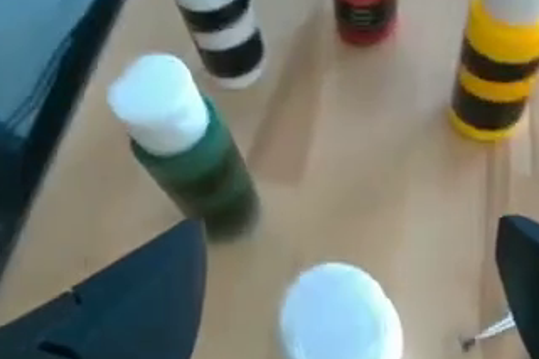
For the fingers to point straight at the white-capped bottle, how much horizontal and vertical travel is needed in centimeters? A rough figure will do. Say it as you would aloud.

left by zero centimetres; down by three centimetres

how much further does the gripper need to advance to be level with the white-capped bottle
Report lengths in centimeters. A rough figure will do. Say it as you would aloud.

one centimetre

